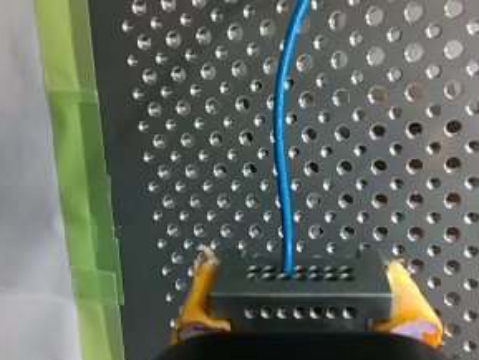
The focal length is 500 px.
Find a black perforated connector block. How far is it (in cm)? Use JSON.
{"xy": [332, 296], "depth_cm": 10.5}
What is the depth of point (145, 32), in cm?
30.4
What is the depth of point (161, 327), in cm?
36.4
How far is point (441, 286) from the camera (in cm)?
29.6
